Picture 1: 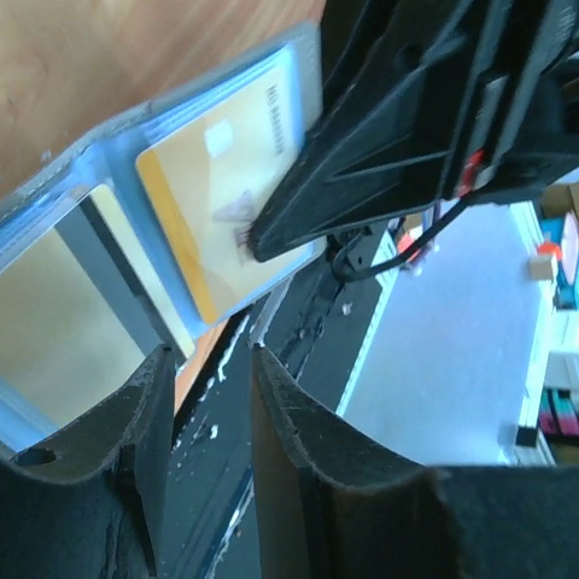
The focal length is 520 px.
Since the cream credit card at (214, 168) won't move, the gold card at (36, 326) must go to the right in the image to meet it.
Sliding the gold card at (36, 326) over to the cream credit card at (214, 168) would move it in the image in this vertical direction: up.
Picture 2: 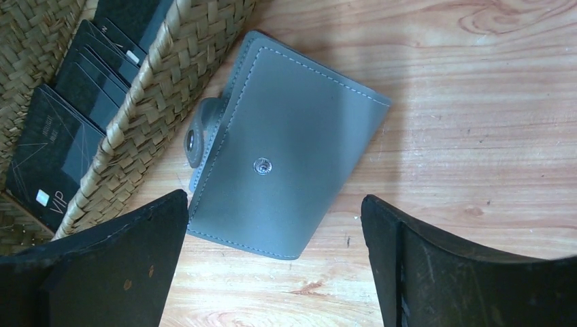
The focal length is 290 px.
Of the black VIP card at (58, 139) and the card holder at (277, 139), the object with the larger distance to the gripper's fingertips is the black VIP card.
